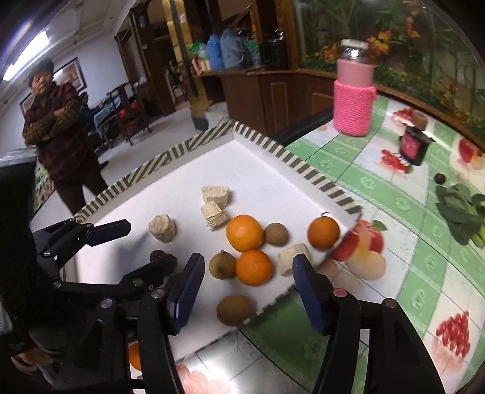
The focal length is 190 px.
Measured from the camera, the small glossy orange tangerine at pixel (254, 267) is 140 mm away.
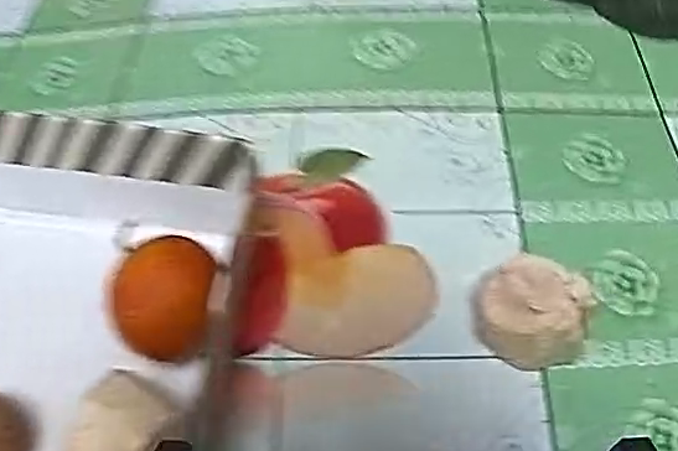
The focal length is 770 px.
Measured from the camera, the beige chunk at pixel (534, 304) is 187 mm away.
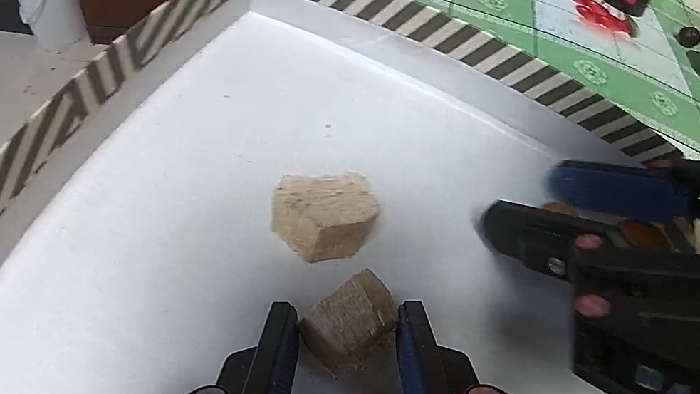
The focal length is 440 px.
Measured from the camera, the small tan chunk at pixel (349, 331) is 109 mm away.
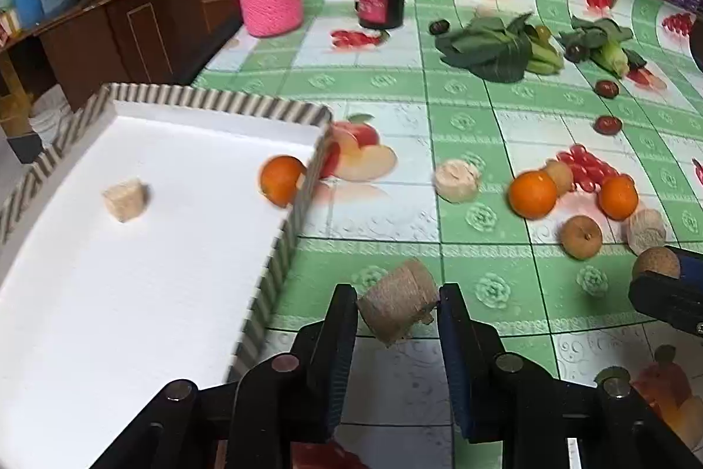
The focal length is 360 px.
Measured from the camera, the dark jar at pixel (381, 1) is 374 mm away.
